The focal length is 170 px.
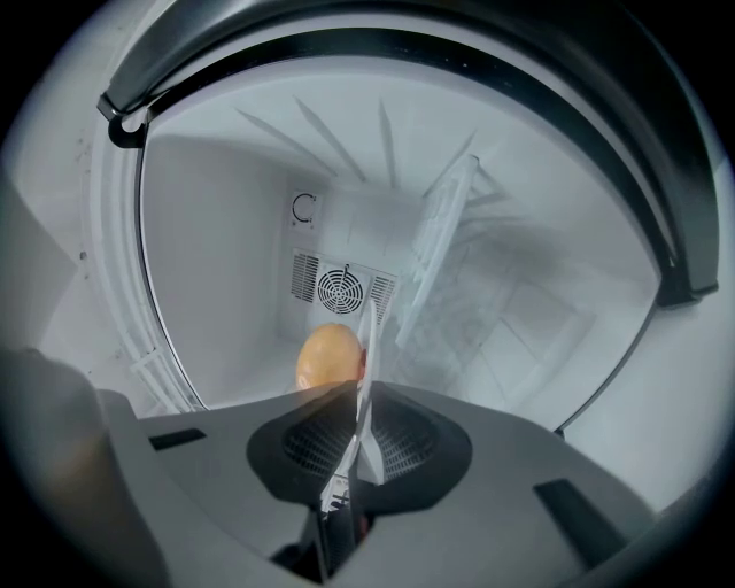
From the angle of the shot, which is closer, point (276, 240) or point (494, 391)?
point (494, 391)

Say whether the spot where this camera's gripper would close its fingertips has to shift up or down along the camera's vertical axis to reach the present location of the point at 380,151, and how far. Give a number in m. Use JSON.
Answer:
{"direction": "up", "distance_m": 0.152}

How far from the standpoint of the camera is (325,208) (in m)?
0.250

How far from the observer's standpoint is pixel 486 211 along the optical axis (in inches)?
5.65

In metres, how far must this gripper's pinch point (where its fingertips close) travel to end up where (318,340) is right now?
0.054

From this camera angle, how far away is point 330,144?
10.4 cm

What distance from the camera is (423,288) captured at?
10.1 cm

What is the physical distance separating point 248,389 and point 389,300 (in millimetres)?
296

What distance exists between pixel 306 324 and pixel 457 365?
1.010 feet

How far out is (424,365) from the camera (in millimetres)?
328

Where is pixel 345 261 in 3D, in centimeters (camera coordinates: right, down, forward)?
(-3.0, -5.5, 27.7)

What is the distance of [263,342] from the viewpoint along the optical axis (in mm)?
332

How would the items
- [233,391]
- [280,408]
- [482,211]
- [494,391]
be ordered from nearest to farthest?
[280,408], [482,211], [494,391], [233,391]

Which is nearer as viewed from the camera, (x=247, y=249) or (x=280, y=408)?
(x=280, y=408)

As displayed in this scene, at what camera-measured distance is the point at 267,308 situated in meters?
0.315

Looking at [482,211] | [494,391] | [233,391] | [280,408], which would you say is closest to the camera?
[280,408]

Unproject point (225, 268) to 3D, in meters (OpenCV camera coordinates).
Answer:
(-0.182, -0.036, 0.193)

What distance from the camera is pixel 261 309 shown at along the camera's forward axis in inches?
11.75

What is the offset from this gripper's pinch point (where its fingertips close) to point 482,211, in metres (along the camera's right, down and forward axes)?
(0.129, -0.139, 0.042)

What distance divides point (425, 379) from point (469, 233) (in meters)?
0.295

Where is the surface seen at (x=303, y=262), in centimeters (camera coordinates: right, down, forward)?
(-10.5, -5.8, 29.1)

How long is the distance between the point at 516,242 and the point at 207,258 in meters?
0.405

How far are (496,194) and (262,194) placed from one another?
0.268 metres

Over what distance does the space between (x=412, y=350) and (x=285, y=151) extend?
1.158 feet

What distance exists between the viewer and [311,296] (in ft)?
1.032

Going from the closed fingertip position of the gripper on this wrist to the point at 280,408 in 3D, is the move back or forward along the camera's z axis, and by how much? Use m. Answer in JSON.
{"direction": "back", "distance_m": 0.040}

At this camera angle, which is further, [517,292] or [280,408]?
[517,292]
